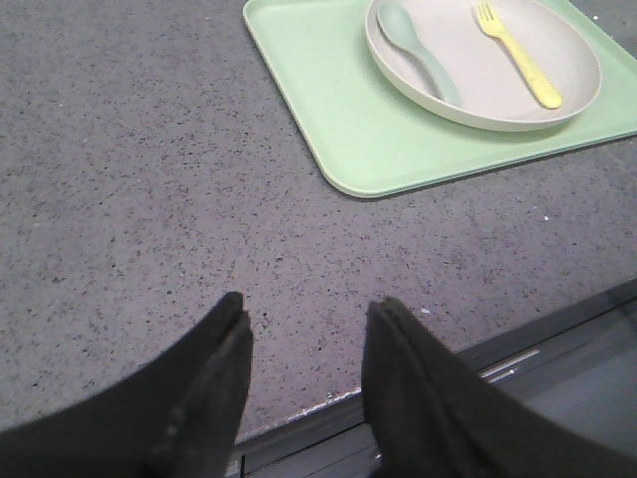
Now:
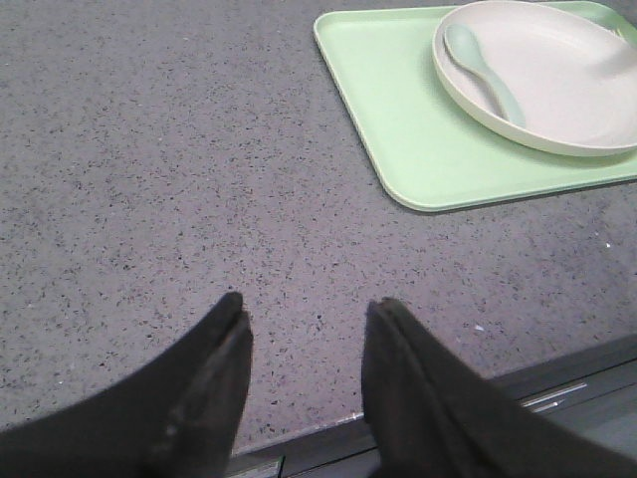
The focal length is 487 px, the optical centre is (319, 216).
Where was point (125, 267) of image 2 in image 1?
[55, 280]
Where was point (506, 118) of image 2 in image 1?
[442, 98]
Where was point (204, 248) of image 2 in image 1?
[139, 253]
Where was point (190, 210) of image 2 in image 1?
[121, 214]
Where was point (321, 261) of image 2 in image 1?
[264, 257]
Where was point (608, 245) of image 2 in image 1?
[546, 218]
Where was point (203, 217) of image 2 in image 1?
[136, 221]
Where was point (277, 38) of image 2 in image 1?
[206, 25]
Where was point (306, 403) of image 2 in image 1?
[254, 404]
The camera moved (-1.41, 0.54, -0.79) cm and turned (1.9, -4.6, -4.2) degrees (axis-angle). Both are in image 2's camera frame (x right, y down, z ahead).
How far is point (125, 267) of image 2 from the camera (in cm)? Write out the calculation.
Match in image 1: (55, 280)
Lens distortion: small
Without the rotation = (55, 280) rotated by (-1.9, 4.6, 4.2) degrees = (98, 276)
Shift in x = 98 - 125 = -27 px
Pixels from centre = 98 - 319 = -221 px
Depth = (focal length * move right - pixels from centre * move ahead) / shift = (487 * (-1.41) - (-221) * (-0.79)) / (-27) = (-686.67 - 174.59) / (-27) = -861.26 / (-27) = 31.9 cm
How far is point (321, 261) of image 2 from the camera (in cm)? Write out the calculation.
Match in image 1: (264, 257)
Lens distortion: small
Without the rotation = (264, 257) rotated by (-1.9, 4.6, 4.2) degrees = (300, 270)
Shift in x = 300 - 321 = -21 px
Pixels from centre = 300 - 319 = -19 px
Depth = (focal length * move right - pixels from centre * move ahead) / shift = (487 * (-1.41) - (-19) * (-0.79)) / (-21) = (-686.67 - 15.01) / (-21) = -701.68 / (-21) = 33.4 cm
